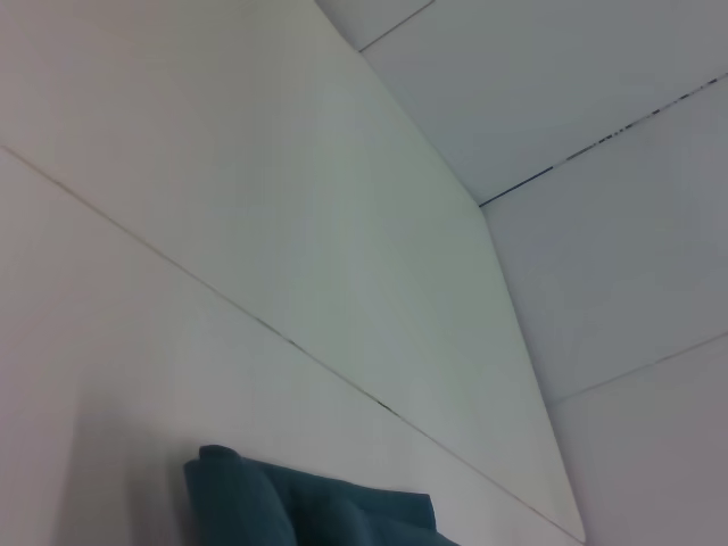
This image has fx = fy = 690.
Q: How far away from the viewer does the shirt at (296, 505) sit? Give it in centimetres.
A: 34.4 cm
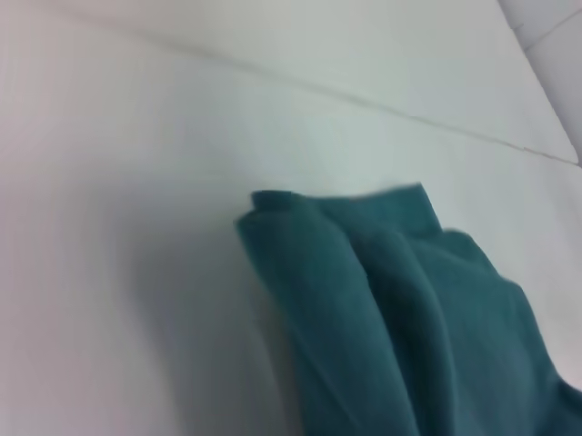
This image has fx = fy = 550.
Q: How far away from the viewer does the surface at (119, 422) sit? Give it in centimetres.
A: 20.4 cm
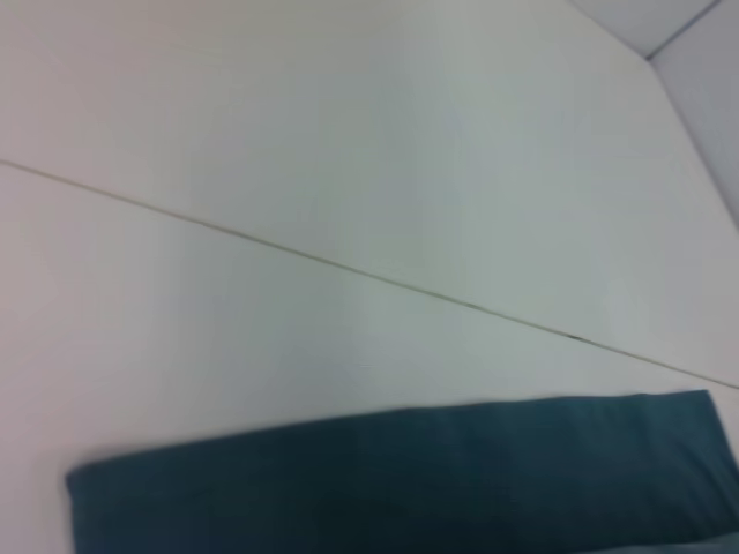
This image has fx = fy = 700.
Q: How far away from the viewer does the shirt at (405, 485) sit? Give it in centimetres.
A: 34.2 cm
